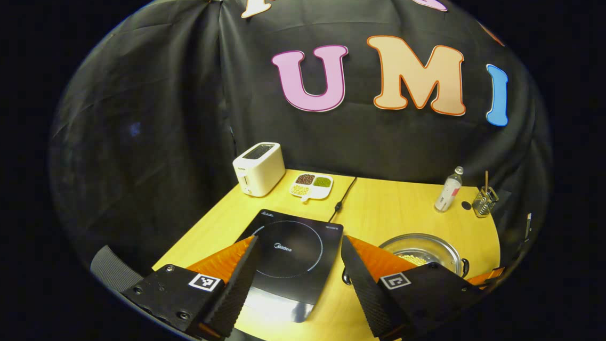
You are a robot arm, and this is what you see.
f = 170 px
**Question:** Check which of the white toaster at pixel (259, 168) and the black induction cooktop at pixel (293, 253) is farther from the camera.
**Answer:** white toaster

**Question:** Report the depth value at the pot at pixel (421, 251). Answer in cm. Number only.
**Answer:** 31.5

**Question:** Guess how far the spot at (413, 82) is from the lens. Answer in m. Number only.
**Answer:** 0.381

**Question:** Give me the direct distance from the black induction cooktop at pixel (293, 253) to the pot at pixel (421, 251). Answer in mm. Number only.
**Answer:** 334

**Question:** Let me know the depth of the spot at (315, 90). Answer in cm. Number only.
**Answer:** 54.0

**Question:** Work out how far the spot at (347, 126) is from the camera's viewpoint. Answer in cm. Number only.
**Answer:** 56.9

